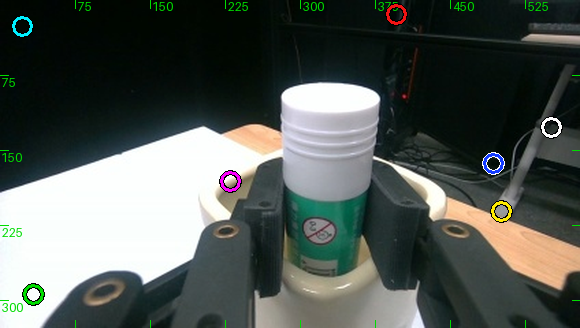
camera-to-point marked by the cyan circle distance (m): 0.8
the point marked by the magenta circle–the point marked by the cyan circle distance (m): 1.0
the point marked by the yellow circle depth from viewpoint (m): 1.3
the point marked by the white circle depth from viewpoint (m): 1.2
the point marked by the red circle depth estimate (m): 1.7
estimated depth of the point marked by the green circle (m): 0.2
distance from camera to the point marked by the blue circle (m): 1.6
